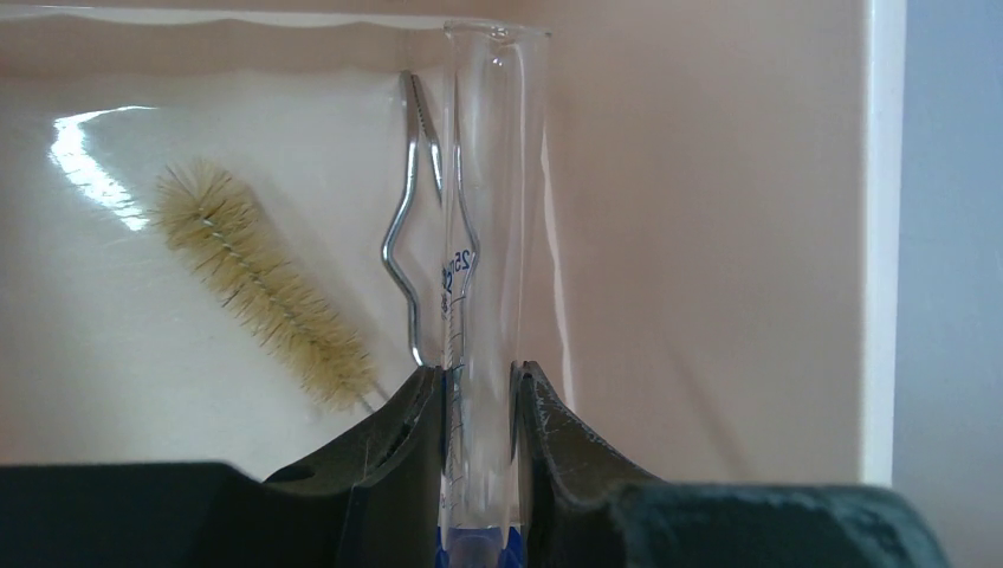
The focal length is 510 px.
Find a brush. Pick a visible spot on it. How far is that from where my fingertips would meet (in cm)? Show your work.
Where the fingertips would meet: at (482, 375), depth ~ 14.8 cm
Brush: at (211, 221), depth ~ 16.6 cm
Ahead = object depth - fingertip depth = 16.6 - 14.8 = 1.8 cm
Right of the fingertips ~ -9.0 cm
Down from the fingertips ~ -4.7 cm
Straight-line distance = sqrt(ahead**2 + right**2 + down**2) = sqrt(1.8**2 + (-9.0)**2 + (-4.7)**2) = 10.3 cm
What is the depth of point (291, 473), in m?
0.071
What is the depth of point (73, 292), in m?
0.154
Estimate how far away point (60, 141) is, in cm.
14.7
